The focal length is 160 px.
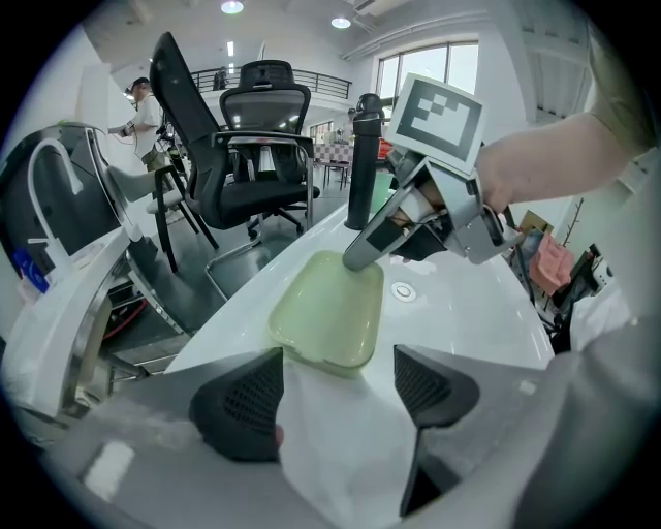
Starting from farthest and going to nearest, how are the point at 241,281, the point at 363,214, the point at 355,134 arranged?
the point at 241,281 → the point at 363,214 → the point at 355,134

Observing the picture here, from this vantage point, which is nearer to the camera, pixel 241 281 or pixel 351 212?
pixel 351 212

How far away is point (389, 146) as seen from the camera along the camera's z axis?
318 mm

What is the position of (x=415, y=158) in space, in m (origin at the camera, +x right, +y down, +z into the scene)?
(0.058, -0.079, 0.090)

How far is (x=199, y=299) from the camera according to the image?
2.094 feet

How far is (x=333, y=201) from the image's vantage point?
6.680ft

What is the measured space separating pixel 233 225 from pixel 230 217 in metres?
0.033

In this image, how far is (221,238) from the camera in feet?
3.545

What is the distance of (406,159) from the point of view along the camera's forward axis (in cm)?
9.8

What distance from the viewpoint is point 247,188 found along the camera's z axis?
0.601 metres

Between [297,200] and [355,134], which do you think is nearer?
[355,134]

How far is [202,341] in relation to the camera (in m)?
0.098

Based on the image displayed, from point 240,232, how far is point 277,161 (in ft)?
2.166

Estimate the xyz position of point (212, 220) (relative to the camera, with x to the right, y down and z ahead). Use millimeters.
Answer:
(-358, -142, 376)

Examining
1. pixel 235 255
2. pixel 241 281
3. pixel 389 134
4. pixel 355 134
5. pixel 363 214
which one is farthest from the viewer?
pixel 235 255

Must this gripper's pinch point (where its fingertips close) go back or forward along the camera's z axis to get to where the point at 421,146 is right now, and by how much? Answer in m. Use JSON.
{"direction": "back", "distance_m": 0.038}

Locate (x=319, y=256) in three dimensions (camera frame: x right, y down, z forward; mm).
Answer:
(-17, -14, 170)

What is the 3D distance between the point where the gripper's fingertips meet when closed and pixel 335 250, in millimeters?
129

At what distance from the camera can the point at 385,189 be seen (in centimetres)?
33.1

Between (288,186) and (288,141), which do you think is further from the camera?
(288,186)

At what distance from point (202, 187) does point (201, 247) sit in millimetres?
882

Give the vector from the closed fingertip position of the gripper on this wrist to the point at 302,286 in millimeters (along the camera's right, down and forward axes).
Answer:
(-38, -37, 33)

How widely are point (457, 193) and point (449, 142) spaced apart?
33 millimetres

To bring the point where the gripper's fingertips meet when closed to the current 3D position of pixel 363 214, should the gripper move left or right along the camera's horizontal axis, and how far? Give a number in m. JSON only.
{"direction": "right", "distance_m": 0.040}

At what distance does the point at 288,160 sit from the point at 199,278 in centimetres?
91.5

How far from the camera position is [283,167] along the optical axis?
2.844 feet

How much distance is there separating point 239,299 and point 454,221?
0.622ft
